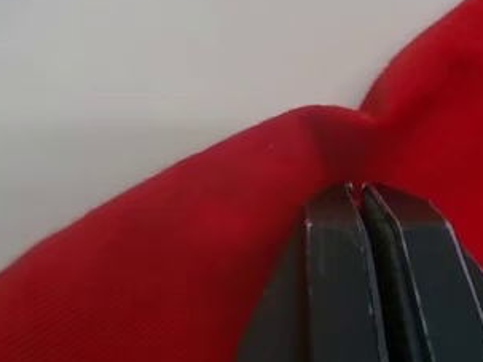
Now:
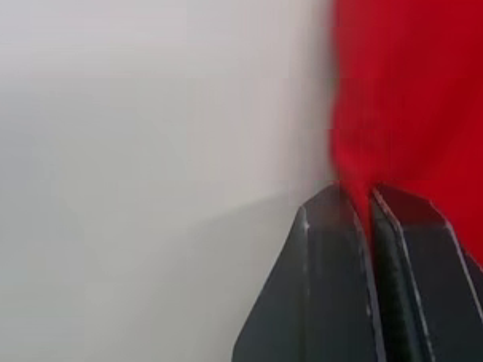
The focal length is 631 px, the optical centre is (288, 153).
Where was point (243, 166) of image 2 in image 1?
[233, 58]
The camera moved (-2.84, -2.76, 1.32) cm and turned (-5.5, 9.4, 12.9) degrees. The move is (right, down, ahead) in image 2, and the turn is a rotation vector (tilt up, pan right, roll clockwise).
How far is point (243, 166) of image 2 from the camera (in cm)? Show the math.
Same point in image 1: (233, 58)
Lens distortion: small
With the camera's turn undone = (233, 58) rotated by (5.5, -9.4, -12.9) degrees = (97, 19)
Shift in y = 19 - 166 = -147 px
Pixels from centre = 19 - 153 = -134 px
Depth = (focal length * move down - pixels from centre * move ahead) / shift = (631 * (-2.76) - (-134) * 1.32) / (-147) = (-1741.56 - (-176.88)) / (-147) = -1564.68 / (-147) = 10.6 cm
